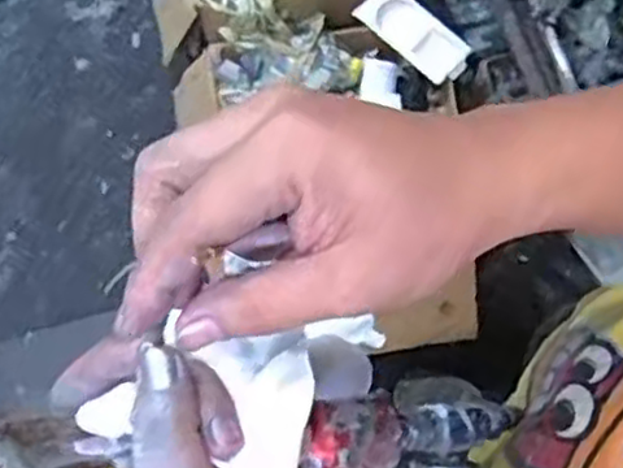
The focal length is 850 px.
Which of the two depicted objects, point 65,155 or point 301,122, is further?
point 65,155

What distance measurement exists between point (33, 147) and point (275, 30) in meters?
0.485

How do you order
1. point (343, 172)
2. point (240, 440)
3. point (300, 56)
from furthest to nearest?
point (300, 56)
point (240, 440)
point (343, 172)

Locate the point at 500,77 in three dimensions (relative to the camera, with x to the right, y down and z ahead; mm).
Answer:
(293, -243, 1299)

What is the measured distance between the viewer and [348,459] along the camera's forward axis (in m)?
0.346

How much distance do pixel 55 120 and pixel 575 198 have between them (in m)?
1.269

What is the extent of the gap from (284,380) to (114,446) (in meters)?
0.066

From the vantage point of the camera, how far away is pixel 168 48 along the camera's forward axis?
1331mm

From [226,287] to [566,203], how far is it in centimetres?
12.7

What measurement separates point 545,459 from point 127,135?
1167mm

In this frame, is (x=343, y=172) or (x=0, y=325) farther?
(x=0, y=325)

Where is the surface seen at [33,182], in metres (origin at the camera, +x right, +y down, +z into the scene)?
(-0.453, -0.085, 1.415)

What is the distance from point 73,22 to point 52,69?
0.094 meters

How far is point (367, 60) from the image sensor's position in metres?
1.196

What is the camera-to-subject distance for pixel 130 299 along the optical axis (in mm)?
281

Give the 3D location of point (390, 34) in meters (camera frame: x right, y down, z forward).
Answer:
(0.115, -0.293, 1.235)

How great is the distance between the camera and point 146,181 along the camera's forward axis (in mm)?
293

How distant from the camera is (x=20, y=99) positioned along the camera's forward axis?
145.7 centimetres

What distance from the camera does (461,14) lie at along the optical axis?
1.391 meters

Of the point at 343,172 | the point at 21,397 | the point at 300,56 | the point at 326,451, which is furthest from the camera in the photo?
the point at 21,397

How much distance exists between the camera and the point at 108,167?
1.422 meters

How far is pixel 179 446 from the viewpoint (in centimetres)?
29.3

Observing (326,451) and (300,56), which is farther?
(300,56)
